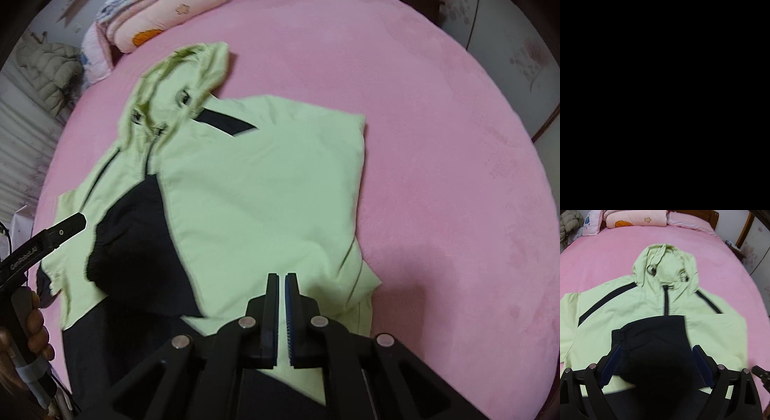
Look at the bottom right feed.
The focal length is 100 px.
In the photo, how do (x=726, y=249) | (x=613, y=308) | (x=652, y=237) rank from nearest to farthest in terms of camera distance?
(x=613, y=308)
(x=652, y=237)
(x=726, y=249)

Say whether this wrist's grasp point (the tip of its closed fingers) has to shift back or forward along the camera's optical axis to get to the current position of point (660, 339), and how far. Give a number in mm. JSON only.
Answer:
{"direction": "forward", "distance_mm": 113}

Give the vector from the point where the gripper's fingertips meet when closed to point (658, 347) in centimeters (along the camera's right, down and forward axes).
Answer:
(-0.3, 3.7, 10.3)

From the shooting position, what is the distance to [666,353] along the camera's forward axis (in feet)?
0.738

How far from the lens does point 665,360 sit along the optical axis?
21.6 cm

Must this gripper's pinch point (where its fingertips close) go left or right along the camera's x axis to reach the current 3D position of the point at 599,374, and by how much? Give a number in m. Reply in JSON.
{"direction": "left", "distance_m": 0.040}

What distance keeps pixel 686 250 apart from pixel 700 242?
0.914 feet

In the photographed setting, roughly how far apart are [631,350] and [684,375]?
140 millimetres

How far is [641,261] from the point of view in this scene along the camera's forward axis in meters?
0.326

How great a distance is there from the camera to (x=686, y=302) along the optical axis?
1.004ft

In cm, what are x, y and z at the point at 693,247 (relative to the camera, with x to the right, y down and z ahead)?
(20.1, -45.7, 54.5)

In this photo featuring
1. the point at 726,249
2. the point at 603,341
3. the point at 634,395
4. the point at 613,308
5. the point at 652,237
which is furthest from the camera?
the point at 726,249

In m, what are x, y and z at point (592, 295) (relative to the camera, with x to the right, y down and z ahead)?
(-0.250, -0.069, 0.274)

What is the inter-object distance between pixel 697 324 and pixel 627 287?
0.245 meters

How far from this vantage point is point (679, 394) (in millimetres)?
175

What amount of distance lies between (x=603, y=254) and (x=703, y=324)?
61.9 cm

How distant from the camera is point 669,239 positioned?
1.871ft

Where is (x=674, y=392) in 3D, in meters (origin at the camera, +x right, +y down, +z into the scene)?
(0.025, 0.176, 0.176)

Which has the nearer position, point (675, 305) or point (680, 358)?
point (680, 358)

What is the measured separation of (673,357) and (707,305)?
0.656ft

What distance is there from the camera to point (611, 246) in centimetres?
47.5

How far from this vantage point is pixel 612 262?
0.384 meters

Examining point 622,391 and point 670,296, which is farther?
point 670,296

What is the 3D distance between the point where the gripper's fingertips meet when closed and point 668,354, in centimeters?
11.2

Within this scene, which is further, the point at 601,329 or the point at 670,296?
the point at 670,296

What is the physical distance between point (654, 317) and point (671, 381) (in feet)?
0.553

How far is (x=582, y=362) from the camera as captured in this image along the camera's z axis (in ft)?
0.572
